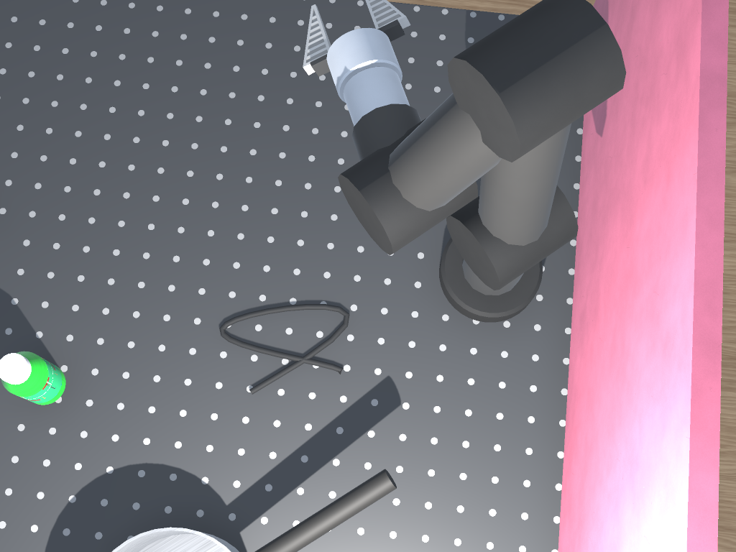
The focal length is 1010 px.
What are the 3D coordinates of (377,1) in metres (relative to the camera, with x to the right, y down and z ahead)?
(0.010, -0.272, 1.008)

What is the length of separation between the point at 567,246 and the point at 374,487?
378 mm

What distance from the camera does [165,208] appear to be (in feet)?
3.85

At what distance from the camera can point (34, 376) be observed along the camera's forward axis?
1036 mm

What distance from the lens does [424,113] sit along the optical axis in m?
1.21

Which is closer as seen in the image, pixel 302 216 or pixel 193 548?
pixel 193 548

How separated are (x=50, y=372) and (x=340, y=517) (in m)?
0.35

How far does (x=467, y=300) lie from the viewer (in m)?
1.11

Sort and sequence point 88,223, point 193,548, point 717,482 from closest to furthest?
point 717,482 < point 193,548 < point 88,223

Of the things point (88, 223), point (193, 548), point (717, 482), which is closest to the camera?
point (717, 482)

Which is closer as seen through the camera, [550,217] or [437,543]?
[550,217]

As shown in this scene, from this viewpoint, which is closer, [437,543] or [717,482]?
[717,482]

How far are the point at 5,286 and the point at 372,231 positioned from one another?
477mm

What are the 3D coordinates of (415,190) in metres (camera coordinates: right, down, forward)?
(0.040, -0.072, 0.853)

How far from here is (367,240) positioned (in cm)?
116.7

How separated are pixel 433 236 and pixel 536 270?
0.13 meters

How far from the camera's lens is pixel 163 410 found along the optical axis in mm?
1116

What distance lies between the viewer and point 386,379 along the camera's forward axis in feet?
3.70

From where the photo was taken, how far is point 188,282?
3.782ft

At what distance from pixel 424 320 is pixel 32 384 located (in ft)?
1.39

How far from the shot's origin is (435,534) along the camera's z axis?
108.5cm

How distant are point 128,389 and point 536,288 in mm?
464

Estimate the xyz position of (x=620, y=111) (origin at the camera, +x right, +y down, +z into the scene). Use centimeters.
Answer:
(25.0, -16.3, 100.4)
